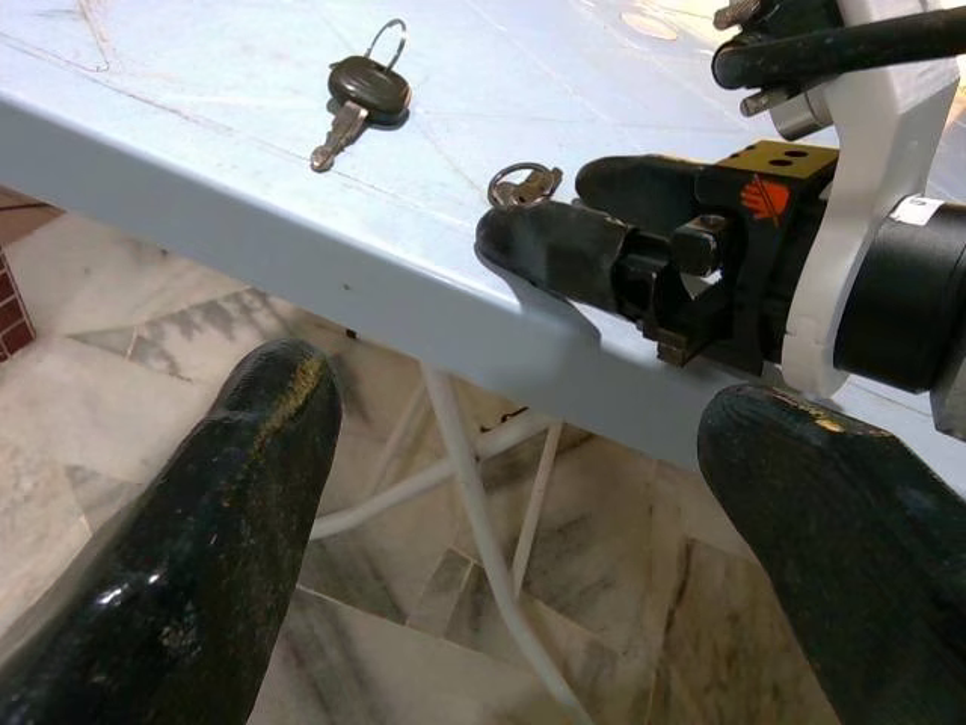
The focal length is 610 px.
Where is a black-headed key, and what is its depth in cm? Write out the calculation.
Location: (370, 94)
Endpoints: (334, 64), (380, 124)
Size in pixels = sqrt((380 - 334)^2 + (124 - 64)^2) = 76 px
Actual size ≈ 3.2 cm
Distance = focal length * actual size / size in pixels = 610 * 3.2 / 76 = 25.7 cm
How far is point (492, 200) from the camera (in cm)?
23.6
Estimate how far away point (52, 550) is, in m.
0.769
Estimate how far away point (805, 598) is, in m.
0.076
